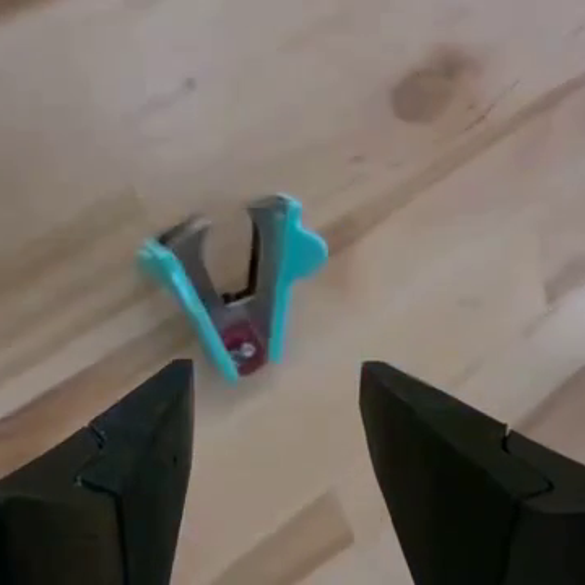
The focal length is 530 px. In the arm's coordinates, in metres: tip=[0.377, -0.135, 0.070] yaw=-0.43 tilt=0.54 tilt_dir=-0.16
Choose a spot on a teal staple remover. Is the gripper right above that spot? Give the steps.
Teal staple remover: at (246, 327)
Going straight down, the gripper lands at: (151, 318)
Error right in the picture ≈ 0.027 m
Error up in the picture ≈ -0.004 m
Picture right, in the arm's axes = (cos(yaw), sin(yaw)) = (cos(-0.43), sin(-0.43)) = (0.909, -0.417)
Picture up, in the arm's axes = (-sin(yaw), cos(yaw)) = (0.417, 0.909)
Move = error right × picture right + error up × picture up = 0.027 × (0.909, -0.417) + (-0.004) × (0.417, 0.909) = (0.023, -0.015) m
New position = tip + move = (0.377, -0.135) + (0.023, -0.015) = (0.400, -0.150) m
Length of the move = √(0.023² + (-0.015)²) = 0.027 m
Lined up (within 0.02 m)? 0.027 ≥ 0.02, so no
